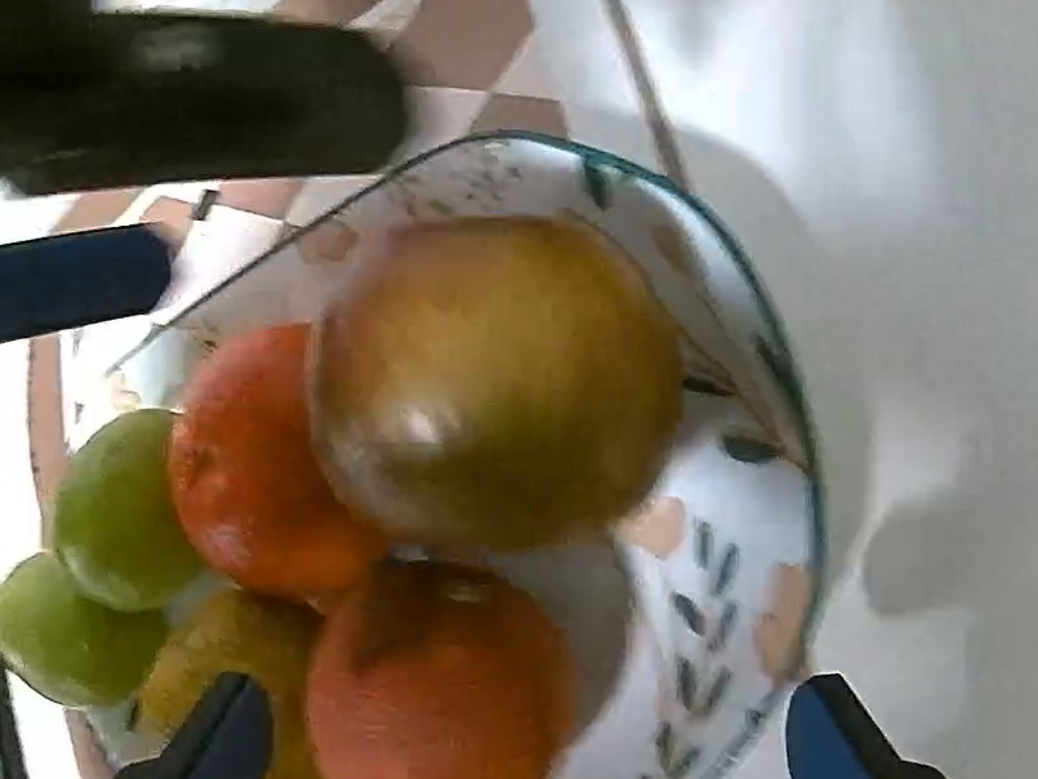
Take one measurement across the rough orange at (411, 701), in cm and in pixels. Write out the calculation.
Physical size ~ 5.0 cm
Edges: (306, 694), (573, 713)
Apparent size = sqrt((573 - 306)**2 + (713 - 694)**2) = 268 px
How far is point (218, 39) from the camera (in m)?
0.067
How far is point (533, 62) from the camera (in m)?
0.189
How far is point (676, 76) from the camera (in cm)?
16.7
